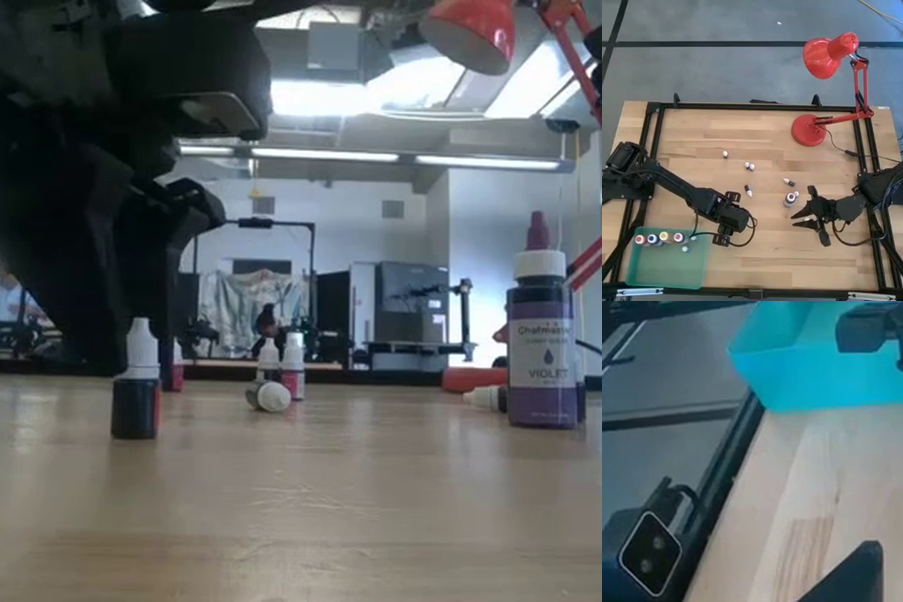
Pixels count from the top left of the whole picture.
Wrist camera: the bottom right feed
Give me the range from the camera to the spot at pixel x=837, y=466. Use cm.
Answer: about 39 centimetres
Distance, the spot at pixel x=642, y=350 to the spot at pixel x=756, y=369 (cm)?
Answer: about 255 centimetres
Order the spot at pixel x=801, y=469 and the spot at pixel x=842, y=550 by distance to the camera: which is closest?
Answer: the spot at pixel x=842, y=550
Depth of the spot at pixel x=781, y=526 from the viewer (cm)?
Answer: about 37 centimetres
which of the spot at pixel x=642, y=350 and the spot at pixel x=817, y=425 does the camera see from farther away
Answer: the spot at pixel x=642, y=350
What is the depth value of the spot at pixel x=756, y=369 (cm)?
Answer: about 44 centimetres
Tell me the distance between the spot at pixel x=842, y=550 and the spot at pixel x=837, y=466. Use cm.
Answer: about 8 centimetres
